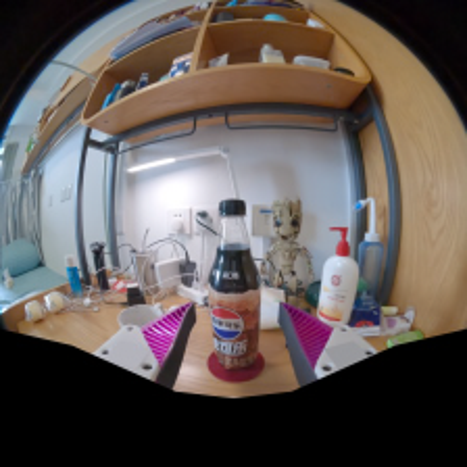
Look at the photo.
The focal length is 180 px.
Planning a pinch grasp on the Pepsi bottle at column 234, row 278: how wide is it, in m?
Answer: Roughly 0.053m.
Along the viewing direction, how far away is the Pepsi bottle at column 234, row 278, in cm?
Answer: Roughly 18.0cm.
